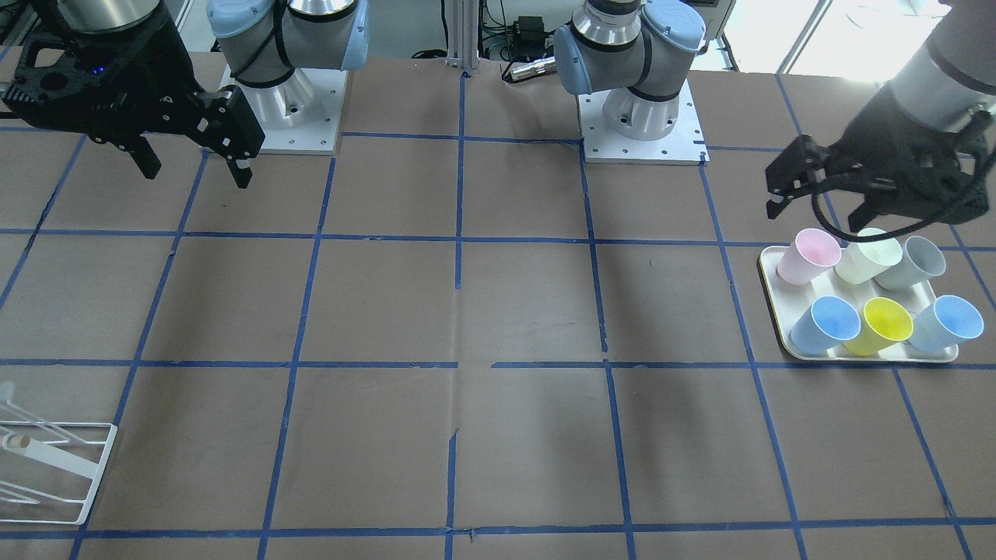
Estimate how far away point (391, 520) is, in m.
0.74
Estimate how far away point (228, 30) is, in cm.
89.7
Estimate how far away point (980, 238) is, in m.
1.03
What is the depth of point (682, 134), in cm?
110.1
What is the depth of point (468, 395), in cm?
82.9
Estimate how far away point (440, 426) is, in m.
0.80
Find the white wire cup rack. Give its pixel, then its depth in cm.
(68, 462), 69.1 cm
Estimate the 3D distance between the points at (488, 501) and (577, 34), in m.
0.75
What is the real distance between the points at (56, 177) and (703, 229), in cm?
119.2
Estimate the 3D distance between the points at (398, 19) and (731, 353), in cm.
206.5
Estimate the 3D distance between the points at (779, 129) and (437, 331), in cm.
84.8
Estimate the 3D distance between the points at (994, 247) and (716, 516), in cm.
77.6
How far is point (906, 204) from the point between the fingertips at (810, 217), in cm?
8.3
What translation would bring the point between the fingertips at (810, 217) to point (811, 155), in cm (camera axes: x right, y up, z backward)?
-5.3, 4.4, 9.6
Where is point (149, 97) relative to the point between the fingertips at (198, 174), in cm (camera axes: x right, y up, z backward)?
2.5, 3.7, 11.3
